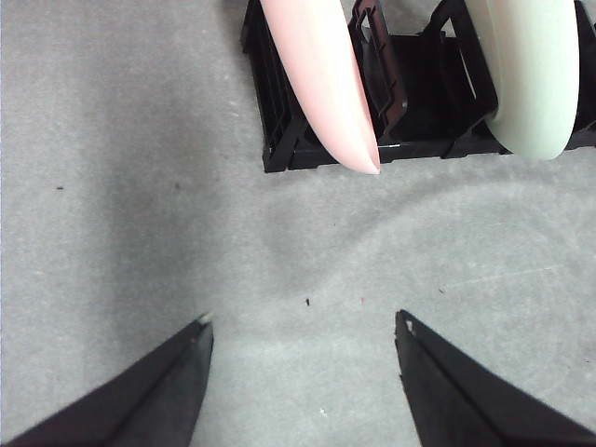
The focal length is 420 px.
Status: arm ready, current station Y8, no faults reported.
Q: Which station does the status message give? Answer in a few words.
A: Station Y8
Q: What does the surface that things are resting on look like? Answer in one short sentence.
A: It is a flat grey surface with small dark specks and a few faint marks.
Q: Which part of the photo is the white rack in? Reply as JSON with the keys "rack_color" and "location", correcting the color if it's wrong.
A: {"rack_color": "black, not white", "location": "top right"}
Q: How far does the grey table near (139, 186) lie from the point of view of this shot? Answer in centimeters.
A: I'd say 29 centimeters.
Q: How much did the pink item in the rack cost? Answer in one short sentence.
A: I can't tell what it cost from the photo.
